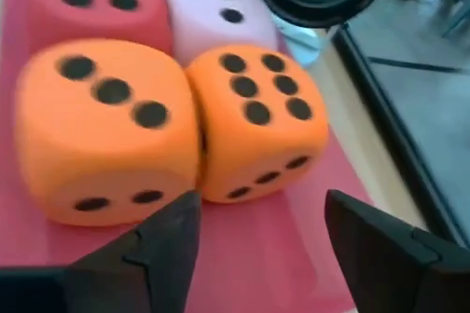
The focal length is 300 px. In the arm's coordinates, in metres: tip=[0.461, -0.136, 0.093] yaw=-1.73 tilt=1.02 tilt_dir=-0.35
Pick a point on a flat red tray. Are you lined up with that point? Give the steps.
Flat red tray: at (258, 274)
Where the gripper would land if lowered vertically: (207, 274)
Gap right in the image ≈ 0.033 m
Gap up in the image ≈ 0.003 m
Image right, in the arm's axes = (cos(yaw), sin(yaw)) = (cos(-1.73), sin(-1.73)) = (-0.159, -0.987)
Image up, in the arm's axes = (-sin(yaw), cos(yaw)) = (0.987, -0.159)
Move = gap right · image right + gap up · image up = 0.033 · (-0.159, -0.987) + 0.003 · (0.987, -0.159) = (-0.002, -0.033) m
Goal = tip + move = (0.461, -0.136) + (-0.002, -0.033) = (0.459, -0.169) m
Distance to move = √((-0.002)² + (-0.033)²) = 0.033 m
Lined up (within 0.02 m)? 0.033 ≥ 0.02, so no
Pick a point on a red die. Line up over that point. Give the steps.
Red die: at (95, 8)
Where the gripper would land if lowered vertically: (207, 274)
Gap right in the image ≈ -0.091 m
Gap up in the image ≈ 0.119 m
Image right, in the arm's axes = (cos(yaw), sin(yaw)) = (cos(-1.73), sin(-1.73)) = (-0.159, -0.987)
Image up, in the arm's axes = (-sin(yaw), cos(yaw)) = (0.987, -0.159)
Move = gap right · image right + gap up · image up = -0.091 · (-0.159, -0.987) + 0.119 · (0.987, -0.159) = (0.132, 0.071) m
Goal = tip + move = (0.461, -0.136) + (0.132, 0.071) = (0.593, -0.065) m
Distance to move = √(0.132² + 0.071²) = 0.150 m
Lined up before the move (within 0.02 m)? 0.150 ≥ 0.02, so no
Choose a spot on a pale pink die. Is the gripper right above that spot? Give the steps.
Pale pink die: at (222, 14)
Where the gripper would land if lowered vertically: (207, 274)
Gap right in the image ≈ -0.017 m (measured in the arm's xy plane; from this camera angle, the point appears right of the landing spot)
Gap up in the image ≈ 0.153 m
Image right, in the arm's axes = (cos(yaw), sin(yaw)) = (cos(-1.73), sin(-1.73)) = (-0.159, -0.987)
Image up, in the arm's axes = (-sin(yaw), cos(yaw)) = (0.987, -0.159)
Move = gap right · image right + gap up · image up = -0.017 · (-0.159, -0.987) + 0.153 · (0.987, -0.159) = (0.154, -0.008) m
Goal = tip + move = (0.461, -0.136) + (0.154, -0.008) = (0.615, -0.144) m
Distance to move = √(0.154² + (-0.008)²) = 0.154 m
Lined up (within 0.02 m)? 0.154 ≥ 0.02, so no
